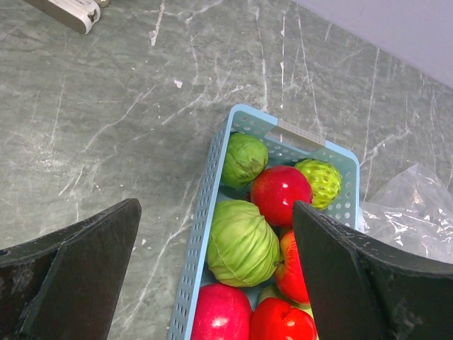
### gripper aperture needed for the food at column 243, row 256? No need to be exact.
3 in

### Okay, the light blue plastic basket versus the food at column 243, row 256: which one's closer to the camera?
the food

